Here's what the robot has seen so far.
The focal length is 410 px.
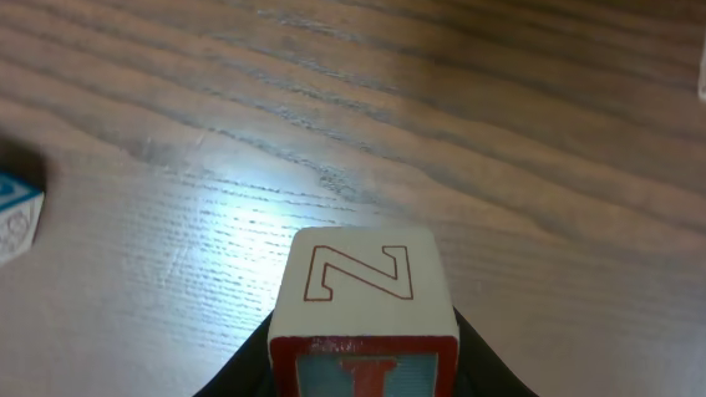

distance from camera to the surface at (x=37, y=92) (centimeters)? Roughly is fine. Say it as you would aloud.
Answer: Sixteen centimetres
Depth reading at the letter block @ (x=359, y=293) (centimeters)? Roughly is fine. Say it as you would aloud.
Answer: Seven centimetres
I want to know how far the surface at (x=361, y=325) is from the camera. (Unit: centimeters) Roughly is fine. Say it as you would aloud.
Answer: Seven centimetres
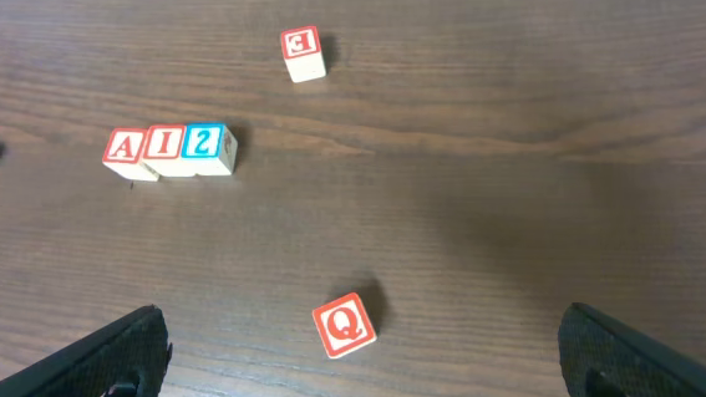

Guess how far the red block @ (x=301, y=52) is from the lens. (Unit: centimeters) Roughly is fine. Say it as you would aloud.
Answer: Thirty-two centimetres
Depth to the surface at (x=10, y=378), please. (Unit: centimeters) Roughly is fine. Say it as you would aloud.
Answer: Seven centimetres
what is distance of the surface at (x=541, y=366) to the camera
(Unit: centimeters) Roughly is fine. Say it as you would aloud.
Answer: Twenty-five centimetres
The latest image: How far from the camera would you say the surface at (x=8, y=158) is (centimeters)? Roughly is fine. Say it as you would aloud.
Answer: Thirty-five centimetres
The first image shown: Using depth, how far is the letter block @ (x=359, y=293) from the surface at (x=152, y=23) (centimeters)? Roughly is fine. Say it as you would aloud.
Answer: Fourteen centimetres
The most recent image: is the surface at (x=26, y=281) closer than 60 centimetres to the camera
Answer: Yep
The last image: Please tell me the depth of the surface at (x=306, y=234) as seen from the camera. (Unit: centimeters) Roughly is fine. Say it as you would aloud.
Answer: Thirty centimetres
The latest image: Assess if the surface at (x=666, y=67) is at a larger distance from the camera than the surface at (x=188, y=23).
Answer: Nope
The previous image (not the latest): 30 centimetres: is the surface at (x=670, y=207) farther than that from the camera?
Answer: Nope
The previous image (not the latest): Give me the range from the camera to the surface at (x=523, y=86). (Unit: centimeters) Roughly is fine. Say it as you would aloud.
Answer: Fifteen centimetres
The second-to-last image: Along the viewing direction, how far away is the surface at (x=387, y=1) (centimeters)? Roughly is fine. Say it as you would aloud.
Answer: Fourteen centimetres
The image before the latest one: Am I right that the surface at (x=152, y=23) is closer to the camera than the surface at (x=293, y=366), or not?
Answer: Nope
